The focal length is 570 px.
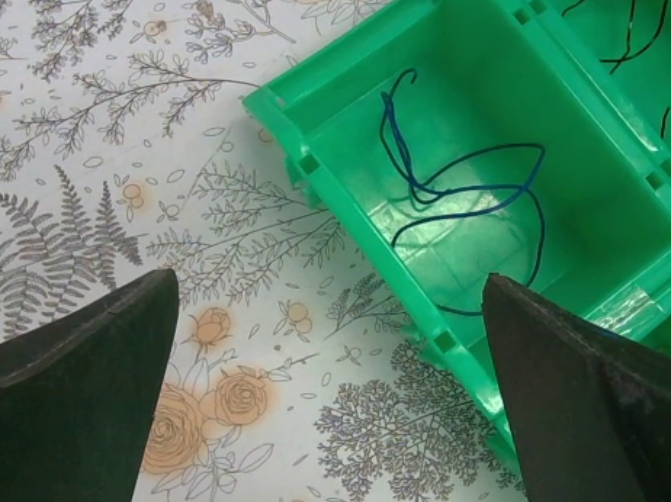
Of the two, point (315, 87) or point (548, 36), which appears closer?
point (548, 36)

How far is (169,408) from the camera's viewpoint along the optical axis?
294 mm

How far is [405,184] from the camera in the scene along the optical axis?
0.31 meters

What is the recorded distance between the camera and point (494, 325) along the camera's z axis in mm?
141

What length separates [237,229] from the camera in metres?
0.30

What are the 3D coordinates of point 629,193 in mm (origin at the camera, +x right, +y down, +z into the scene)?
(127, -25, 243)

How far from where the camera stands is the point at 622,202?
251 millimetres

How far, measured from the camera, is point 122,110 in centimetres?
30.8

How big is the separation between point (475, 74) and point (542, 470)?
225 millimetres

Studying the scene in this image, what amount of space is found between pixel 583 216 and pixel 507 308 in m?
0.18

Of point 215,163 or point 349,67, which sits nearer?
point 349,67

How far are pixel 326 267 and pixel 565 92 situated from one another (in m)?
0.14

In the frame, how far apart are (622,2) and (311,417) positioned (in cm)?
28.9

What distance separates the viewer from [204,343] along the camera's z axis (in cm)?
29.8

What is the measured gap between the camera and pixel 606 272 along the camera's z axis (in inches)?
10.12

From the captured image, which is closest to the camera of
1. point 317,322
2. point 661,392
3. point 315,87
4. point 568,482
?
point 661,392

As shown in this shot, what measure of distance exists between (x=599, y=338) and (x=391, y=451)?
216mm

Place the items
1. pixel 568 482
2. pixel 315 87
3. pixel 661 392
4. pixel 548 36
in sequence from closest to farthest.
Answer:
pixel 661 392, pixel 568 482, pixel 548 36, pixel 315 87

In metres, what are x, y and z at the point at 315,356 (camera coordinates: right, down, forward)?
(-0.010, 0.054, 0.299)

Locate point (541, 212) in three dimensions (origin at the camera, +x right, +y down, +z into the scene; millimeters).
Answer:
(108, -20, 297)

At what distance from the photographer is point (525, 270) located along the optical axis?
0.30 meters

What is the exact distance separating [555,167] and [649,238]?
2.17 inches

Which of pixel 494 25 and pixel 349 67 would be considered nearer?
pixel 494 25
